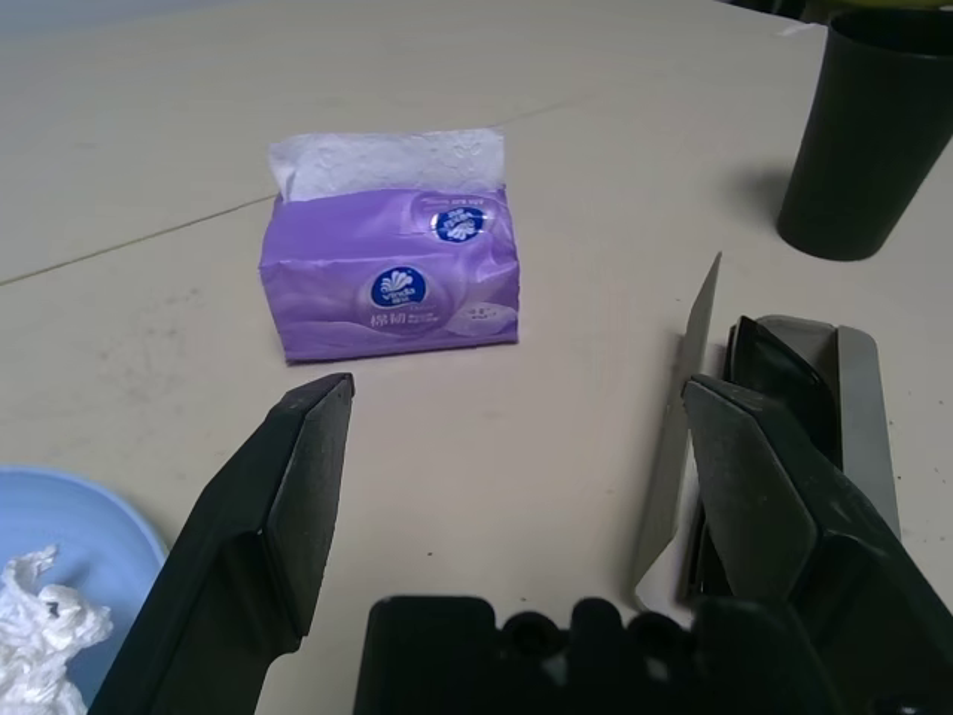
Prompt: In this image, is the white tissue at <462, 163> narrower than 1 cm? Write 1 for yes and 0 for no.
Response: 0

